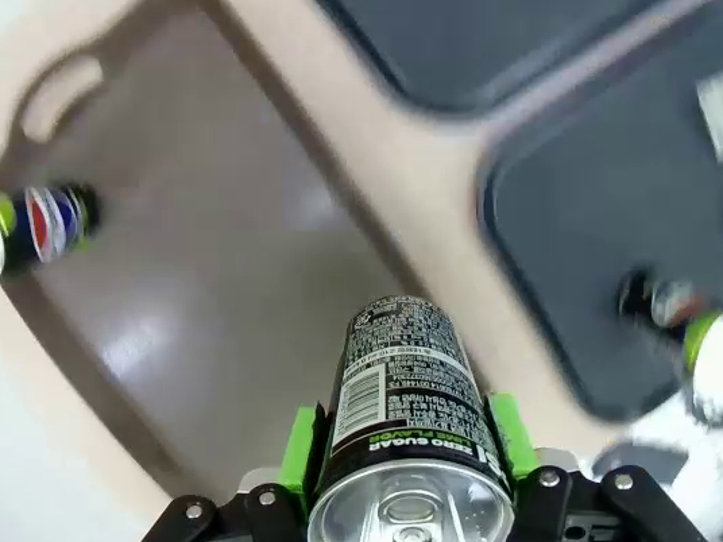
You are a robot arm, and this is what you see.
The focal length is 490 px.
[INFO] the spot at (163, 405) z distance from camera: 38.0 cm
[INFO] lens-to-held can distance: 11.5 cm
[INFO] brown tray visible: yes
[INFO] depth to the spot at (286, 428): 38.0 cm
